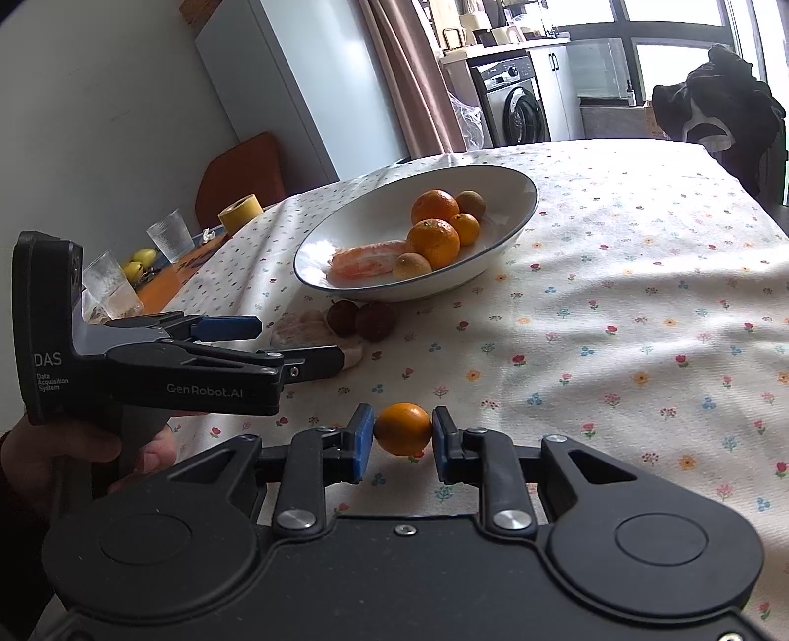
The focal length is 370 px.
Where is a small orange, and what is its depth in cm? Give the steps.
Position in the image: (434, 239)
Endpoints: (412, 227), (456, 256)
Size in the image = sqrt((456 - 412)**2 + (256 - 227)**2) = 53 px
True size ~ 3.9 cm
Distance from the camera = focal length * true size / size in the image = 370 * 3.9 / 53 = 27.2 cm
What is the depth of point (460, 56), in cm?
126.7
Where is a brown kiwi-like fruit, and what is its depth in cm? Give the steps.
Position in the image: (376, 319)
Endpoints: (355, 322), (395, 322)
Size in the image = 395 - 355 = 40 px
True size ~ 2.6 cm
Distance from the camera = focal length * true size / size in the image = 370 * 2.6 / 40 = 24.1 cm
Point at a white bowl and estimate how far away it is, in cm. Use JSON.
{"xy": [379, 217], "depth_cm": 35.9}
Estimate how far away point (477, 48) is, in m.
1.30
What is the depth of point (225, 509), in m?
0.06
